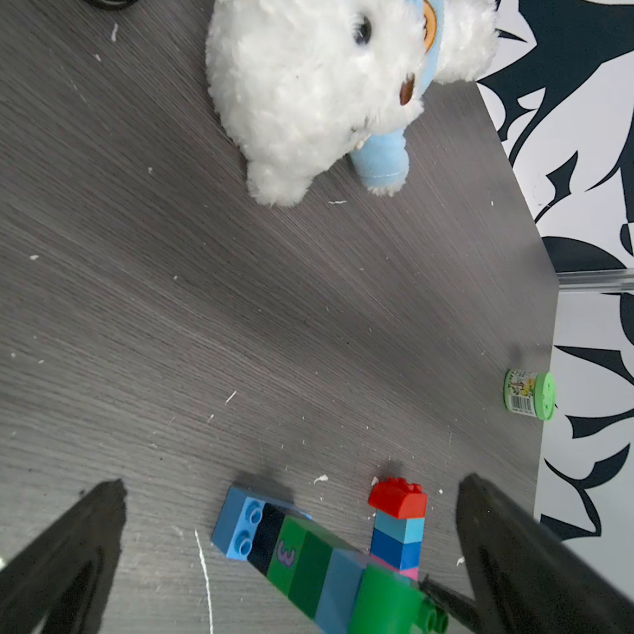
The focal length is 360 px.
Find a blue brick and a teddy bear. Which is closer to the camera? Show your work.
Blue brick: at (402, 529), depth: about 31.5 cm
Teddy bear: at (326, 58), depth: about 17.2 cm
Compare the depths: 17.2 < 31.5
Answer: teddy bear
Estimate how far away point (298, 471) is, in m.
0.274
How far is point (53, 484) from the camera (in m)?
0.171
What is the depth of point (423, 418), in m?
0.399
